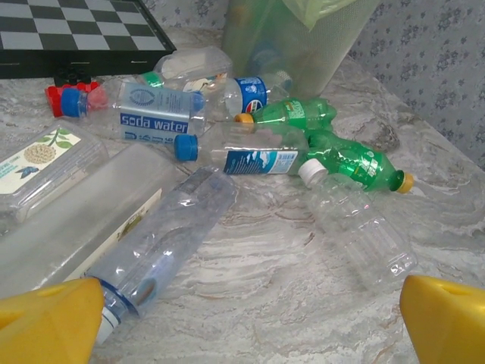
> Which do you think is wider in real life, the blue label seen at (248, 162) or the labelled bottle seen at (238, 148)?
the labelled bottle
> To bring the blue-labelled bottle seen at (120, 110) to the green bottle seen at (314, 114), is the motion to the right or to the left in the image?
right
> For grasp planning: is the width of the blue-labelled bottle seen at (120, 110) more than 30 millimetres?
yes
> Reply with right or left: which side of the blue-labelled bottle seen at (120, 110) is the labelled bottle seen at (238, 148) on in the image?
right
> The location of the blue label seen at (248, 162): how do I move the blue-labelled bottle seen at (120, 110) there, using the camera's left/right, up/down and forward/back?
141 millimetres right; 56 millimetres down; 24 millimetres forward
